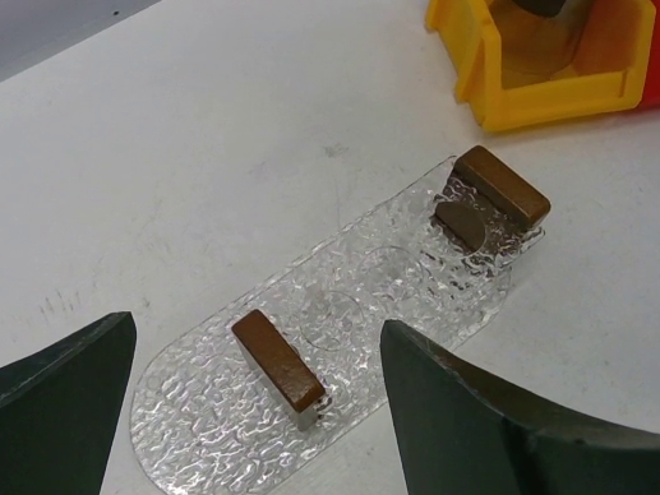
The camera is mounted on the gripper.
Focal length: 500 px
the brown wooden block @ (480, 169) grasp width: 0.02 m
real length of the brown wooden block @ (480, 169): 0.06 m
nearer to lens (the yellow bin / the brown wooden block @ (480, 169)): The brown wooden block
